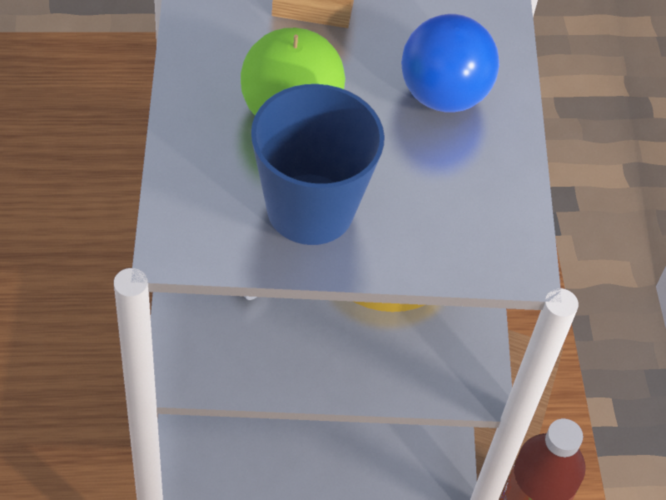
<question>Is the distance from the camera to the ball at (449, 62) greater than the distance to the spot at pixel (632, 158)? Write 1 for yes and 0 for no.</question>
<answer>0</answer>
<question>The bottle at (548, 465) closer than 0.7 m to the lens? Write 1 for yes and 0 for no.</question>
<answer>0</answer>
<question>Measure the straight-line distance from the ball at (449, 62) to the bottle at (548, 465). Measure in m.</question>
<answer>0.44</answer>
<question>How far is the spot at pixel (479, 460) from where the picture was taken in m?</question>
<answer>1.37</answer>
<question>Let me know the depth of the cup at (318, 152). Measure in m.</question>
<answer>0.90</answer>
